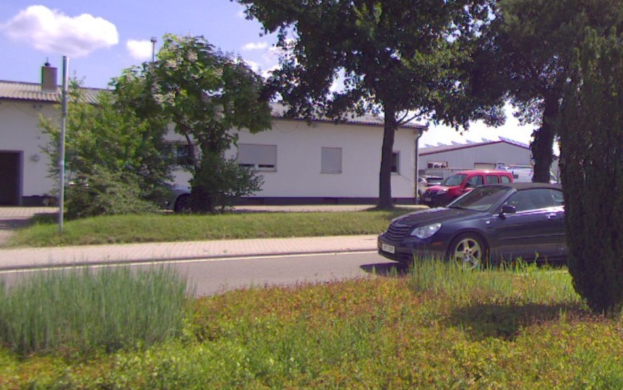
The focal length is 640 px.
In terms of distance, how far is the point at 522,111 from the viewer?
19.7 meters

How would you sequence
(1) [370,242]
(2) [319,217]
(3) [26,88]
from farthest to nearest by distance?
(3) [26,88] → (2) [319,217] → (1) [370,242]

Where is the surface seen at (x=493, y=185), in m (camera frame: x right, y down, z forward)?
(8.06, -0.39, 27.77)

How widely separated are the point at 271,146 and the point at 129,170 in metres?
14.2

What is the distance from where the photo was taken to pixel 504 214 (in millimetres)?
10404

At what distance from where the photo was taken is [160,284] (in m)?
5.68

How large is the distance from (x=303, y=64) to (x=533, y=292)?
16125mm

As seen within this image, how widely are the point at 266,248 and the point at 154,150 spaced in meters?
6.98

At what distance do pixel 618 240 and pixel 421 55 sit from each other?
14133 millimetres

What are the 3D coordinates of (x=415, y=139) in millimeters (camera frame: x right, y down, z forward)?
(5746, -2912, 35188)

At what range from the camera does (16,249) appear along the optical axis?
1257cm

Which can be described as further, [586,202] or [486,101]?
[486,101]

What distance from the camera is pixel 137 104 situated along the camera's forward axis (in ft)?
63.3

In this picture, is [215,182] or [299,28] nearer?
[215,182]

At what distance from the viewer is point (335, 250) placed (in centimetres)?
1280

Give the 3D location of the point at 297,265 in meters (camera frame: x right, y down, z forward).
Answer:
(-0.20, 1.12, 11.03)

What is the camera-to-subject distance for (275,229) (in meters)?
15.5

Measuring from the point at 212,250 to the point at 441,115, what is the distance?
1201 cm

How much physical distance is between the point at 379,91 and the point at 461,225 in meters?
11.1

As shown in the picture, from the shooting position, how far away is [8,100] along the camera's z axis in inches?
1123

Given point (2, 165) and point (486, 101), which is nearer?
point (486, 101)

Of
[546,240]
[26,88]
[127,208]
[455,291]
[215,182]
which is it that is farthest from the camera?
[26,88]

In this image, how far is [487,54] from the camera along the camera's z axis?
2081 cm
